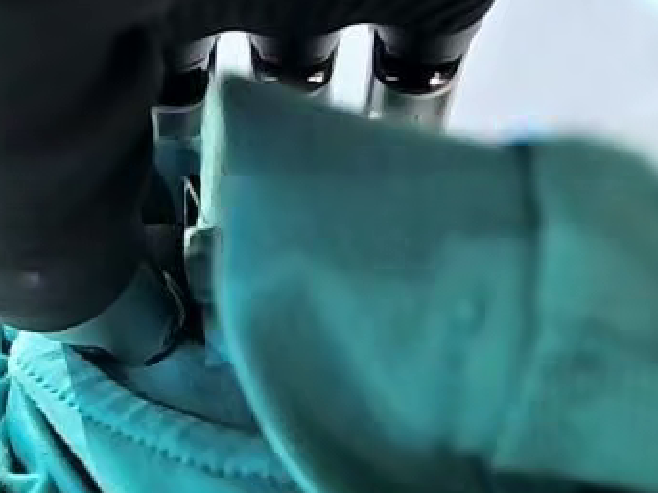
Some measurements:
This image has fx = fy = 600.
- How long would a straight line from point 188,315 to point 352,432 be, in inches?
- About 1.4 in
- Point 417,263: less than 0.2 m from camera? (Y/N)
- Y
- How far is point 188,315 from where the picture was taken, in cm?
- About 10.0 cm
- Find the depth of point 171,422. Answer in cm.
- About 8.6 cm
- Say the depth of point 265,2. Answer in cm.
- About 7.9 cm
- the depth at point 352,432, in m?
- About 0.080 m
